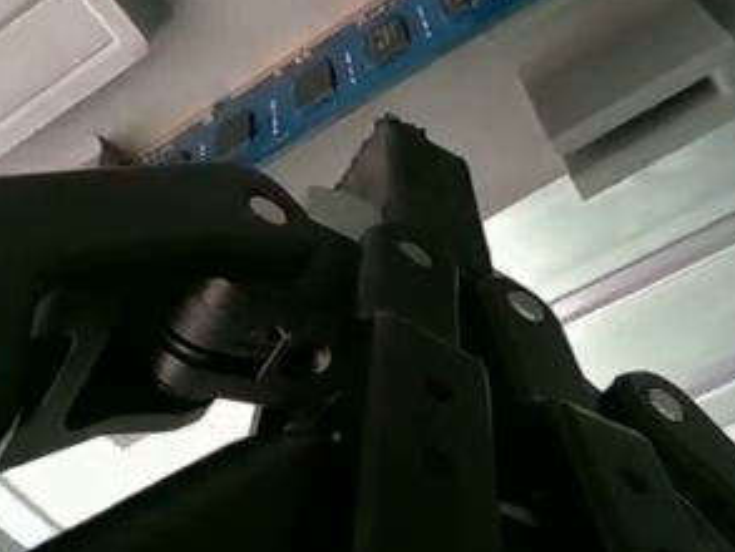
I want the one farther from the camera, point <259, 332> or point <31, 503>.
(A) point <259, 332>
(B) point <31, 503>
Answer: (B) point <31, 503>
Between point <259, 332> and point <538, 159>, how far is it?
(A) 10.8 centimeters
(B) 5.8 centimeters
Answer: (A) 10.8 centimeters
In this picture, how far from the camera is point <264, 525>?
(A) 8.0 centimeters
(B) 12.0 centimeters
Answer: (A) 8.0 centimeters
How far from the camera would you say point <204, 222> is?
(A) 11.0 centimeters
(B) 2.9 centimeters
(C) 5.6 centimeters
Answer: (A) 11.0 centimeters
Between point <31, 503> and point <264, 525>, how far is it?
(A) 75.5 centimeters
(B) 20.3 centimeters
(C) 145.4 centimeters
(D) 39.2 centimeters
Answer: (B) 20.3 centimeters
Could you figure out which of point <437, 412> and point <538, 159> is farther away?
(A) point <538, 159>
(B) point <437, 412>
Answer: (A) point <538, 159>
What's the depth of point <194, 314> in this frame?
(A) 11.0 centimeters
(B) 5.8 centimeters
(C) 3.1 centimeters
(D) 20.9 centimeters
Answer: (A) 11.0 centimeters
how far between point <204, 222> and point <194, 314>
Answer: 1.0 centimeters
